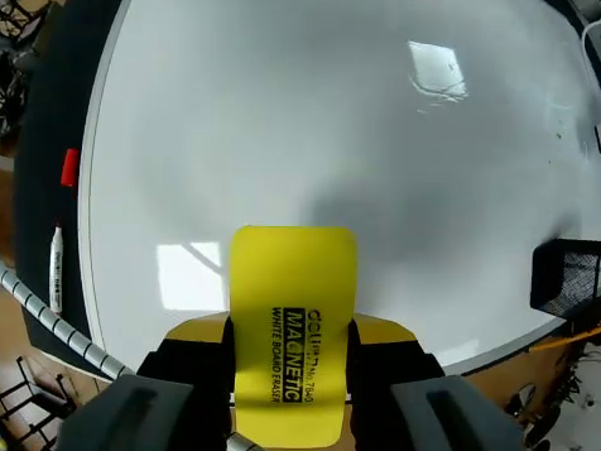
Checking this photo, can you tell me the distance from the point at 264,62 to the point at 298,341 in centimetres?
21.2

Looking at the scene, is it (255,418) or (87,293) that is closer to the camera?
(255,418)

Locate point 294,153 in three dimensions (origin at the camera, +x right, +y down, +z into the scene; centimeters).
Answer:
(-0.4, -5.5, 19.9)

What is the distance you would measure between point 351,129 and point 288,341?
0.167m

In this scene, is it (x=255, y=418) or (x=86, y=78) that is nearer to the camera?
(x=255, y=418)

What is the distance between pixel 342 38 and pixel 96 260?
0.310 metres

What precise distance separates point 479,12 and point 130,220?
471 millimetres

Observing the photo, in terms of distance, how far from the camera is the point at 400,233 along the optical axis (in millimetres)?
204

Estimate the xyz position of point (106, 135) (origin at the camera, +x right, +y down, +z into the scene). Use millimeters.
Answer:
(-183, -81, 192)

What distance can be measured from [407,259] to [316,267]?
13.6cm

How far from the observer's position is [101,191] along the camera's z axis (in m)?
0.193

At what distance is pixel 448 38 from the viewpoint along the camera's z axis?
20.2 cm

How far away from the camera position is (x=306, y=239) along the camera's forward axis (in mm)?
98

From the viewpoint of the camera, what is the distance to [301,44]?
19.7 centimetres

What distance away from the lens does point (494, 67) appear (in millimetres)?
205

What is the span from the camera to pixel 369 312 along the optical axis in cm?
20.5

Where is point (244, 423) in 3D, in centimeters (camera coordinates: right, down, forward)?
(-2.3, 8.6, 9.0)

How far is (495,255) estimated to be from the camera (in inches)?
8.22

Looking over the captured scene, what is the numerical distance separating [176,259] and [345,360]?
15.9 centimetres

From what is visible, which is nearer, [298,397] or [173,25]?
[298,397]

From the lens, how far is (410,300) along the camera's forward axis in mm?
206
